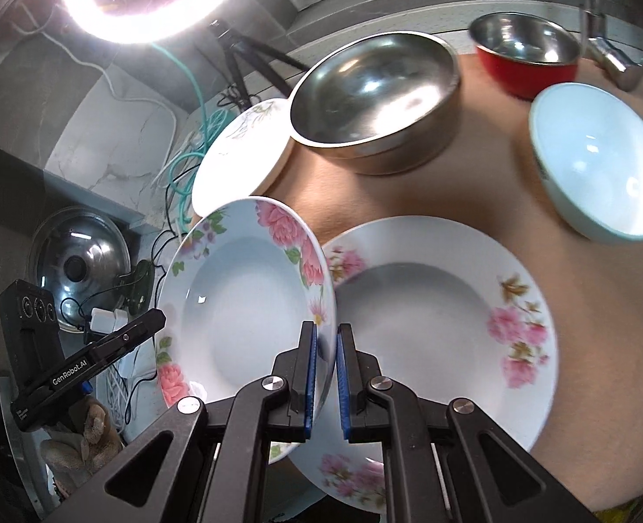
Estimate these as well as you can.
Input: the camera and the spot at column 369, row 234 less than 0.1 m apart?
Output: No.
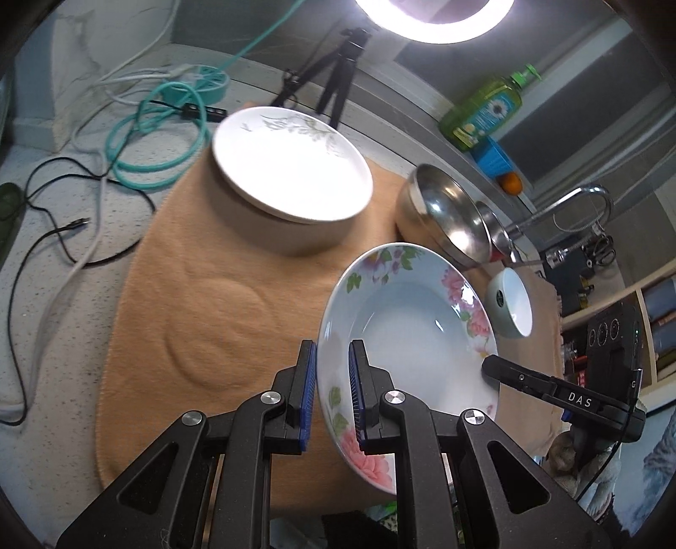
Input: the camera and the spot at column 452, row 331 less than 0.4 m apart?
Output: Yes.
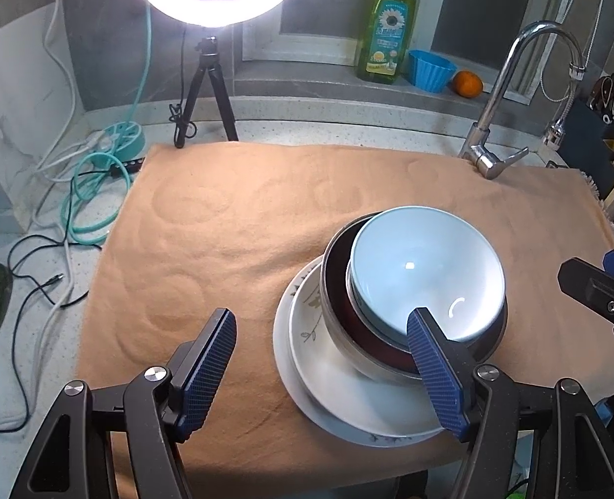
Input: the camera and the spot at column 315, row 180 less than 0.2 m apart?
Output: No.
